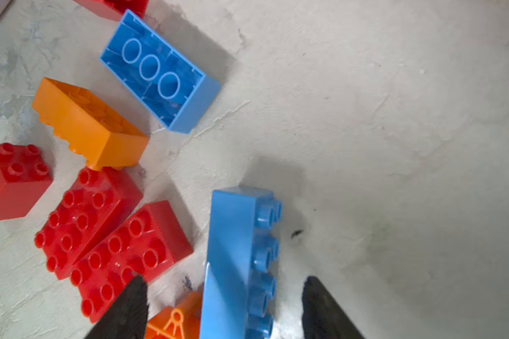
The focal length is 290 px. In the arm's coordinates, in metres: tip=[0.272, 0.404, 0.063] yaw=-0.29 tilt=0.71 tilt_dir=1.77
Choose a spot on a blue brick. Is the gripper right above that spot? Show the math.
Blue brick: pixel (236, 281)
Spot straight below the gripper: (249, 276)
Error right in the picture ≈ -0.006 m
Error up in the picture ≈ -0.003 m
Picture right, in the arm's axes = (cos(yaw), sin(yaw)) = (cos(-0.29), sin(-0.29)) = (0.958, -0.286)
Picture up, in the arm's axes = (-sin(yaw), cos(yaw)) = (0.286, 0.958)
Move = error right × picture right + error up × picture up = -0.006 × (0.958, -0.286) + (-0.003) × (0.286, 0.958) = (-0.007, -0.001) m
New position = tip + move = (0.272, 0.404) + (-0.007, -0.001) = (0.265, 0.403) m
Distance to move = √((-0.007)² + (-0.001)²) = 0.007 m
Lined up (within 0.02 m)? 0.007 < 0.02, so yes
